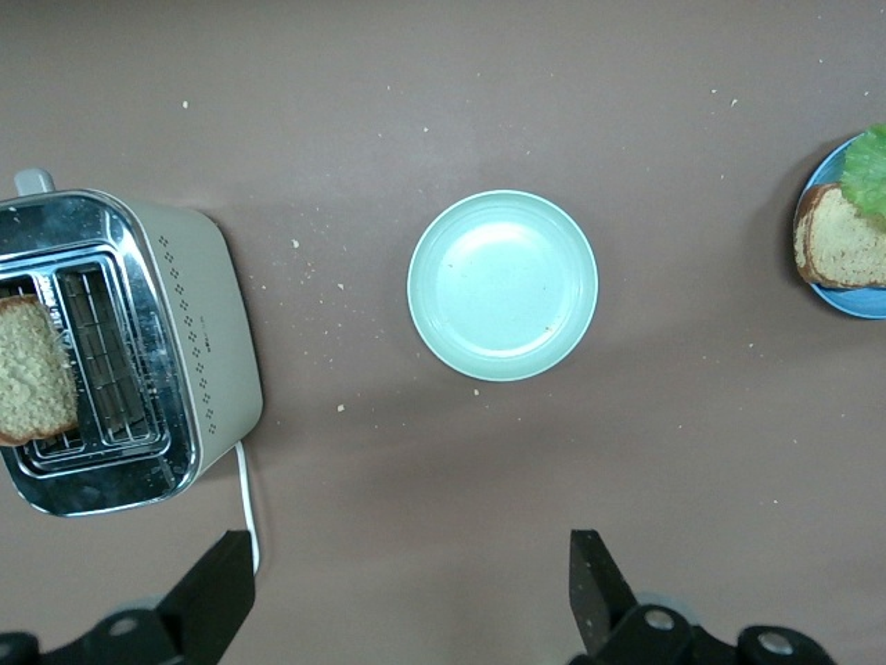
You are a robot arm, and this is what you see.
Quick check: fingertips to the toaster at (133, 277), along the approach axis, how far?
Roughly 9.4 in ahead of the tips.
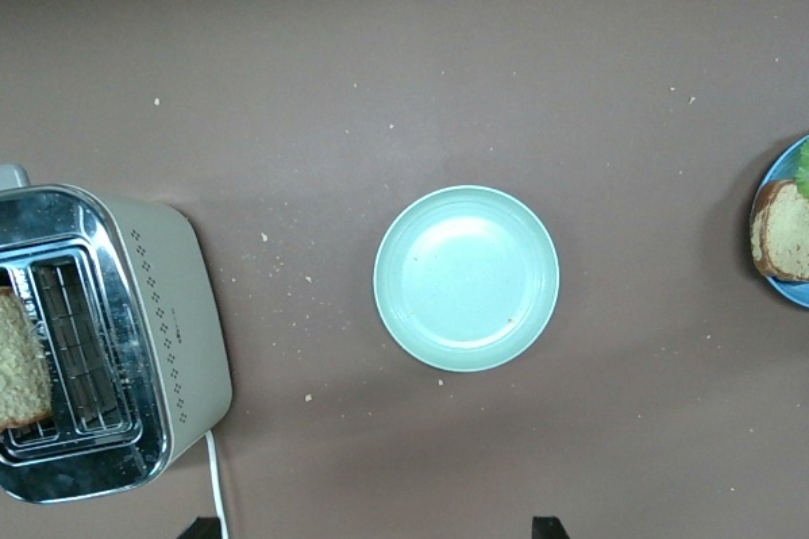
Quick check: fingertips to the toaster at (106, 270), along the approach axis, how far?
Roughly 9.4 in ahead of the tips.
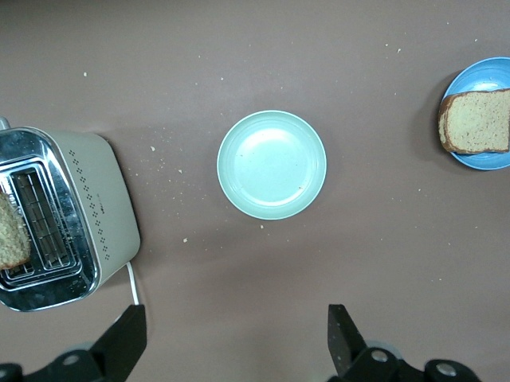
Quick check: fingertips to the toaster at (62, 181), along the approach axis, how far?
Roughly 9.6 in ahead of the tips.
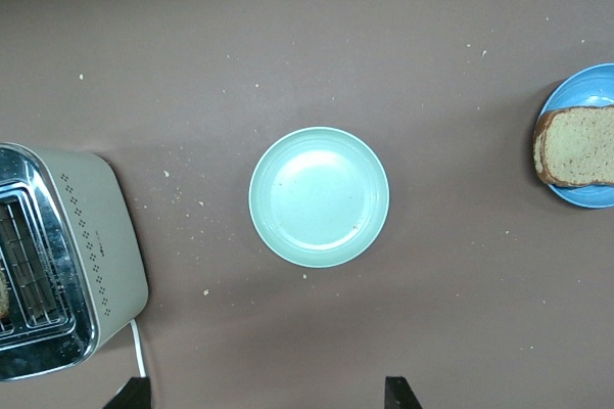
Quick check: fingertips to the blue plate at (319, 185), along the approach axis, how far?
Roughly 16.5 in ahead of the tips.
